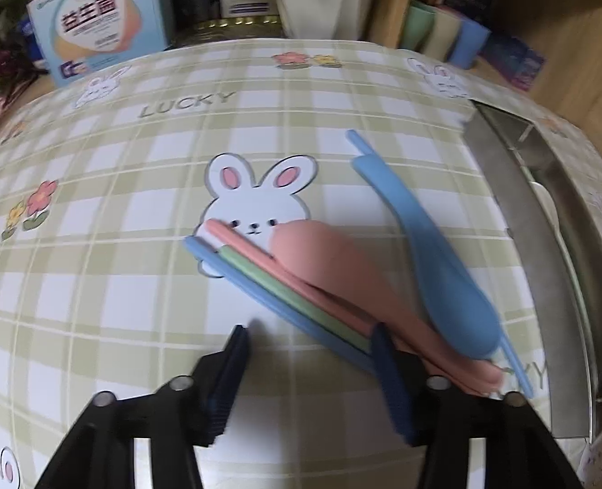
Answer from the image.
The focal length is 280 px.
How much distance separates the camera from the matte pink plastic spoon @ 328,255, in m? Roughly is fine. It's roughly 0.14 meters from the lens.
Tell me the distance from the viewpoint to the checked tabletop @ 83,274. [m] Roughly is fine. 0.14 meters from the camera.
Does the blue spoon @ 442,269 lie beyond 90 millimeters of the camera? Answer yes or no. yes
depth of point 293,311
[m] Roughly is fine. It's about 0.13 meters away.
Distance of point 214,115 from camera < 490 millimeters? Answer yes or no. yes
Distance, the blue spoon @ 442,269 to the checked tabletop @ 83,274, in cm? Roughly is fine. Straight line: 21 centimeters.
